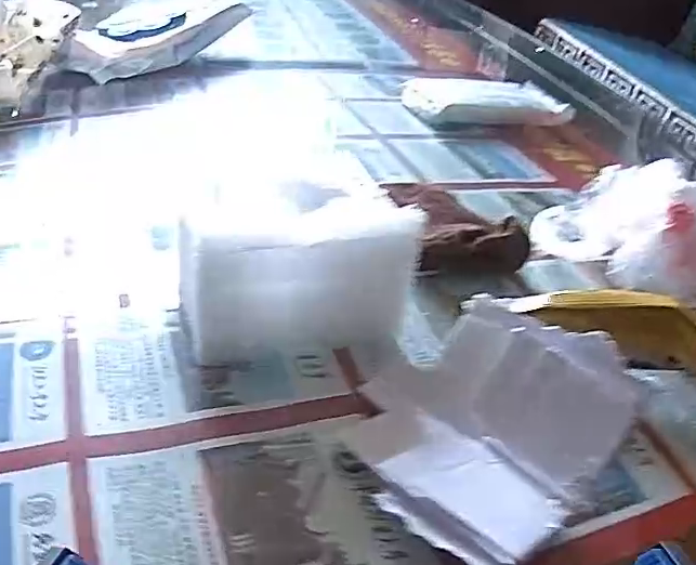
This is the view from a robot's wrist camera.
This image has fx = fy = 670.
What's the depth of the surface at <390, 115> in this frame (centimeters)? 51.4
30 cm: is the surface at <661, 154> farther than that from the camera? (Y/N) Y
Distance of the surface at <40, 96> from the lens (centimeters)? 49.9
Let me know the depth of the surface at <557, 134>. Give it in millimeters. 537
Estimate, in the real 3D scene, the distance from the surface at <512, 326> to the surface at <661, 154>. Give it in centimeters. 41.6
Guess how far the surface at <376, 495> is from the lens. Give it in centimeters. 18.9
